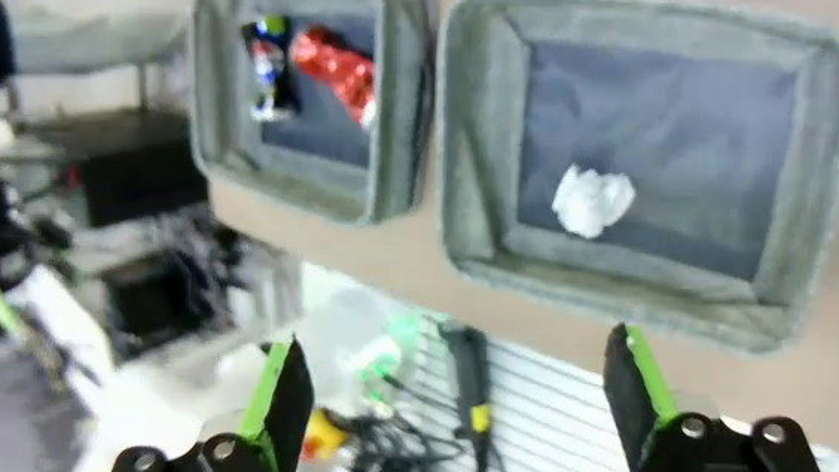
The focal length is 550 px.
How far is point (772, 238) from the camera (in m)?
0.34
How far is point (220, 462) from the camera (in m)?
0.09
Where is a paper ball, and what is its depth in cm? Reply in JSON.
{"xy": [592, 201], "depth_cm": 40.1}
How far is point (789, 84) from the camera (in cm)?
31.5
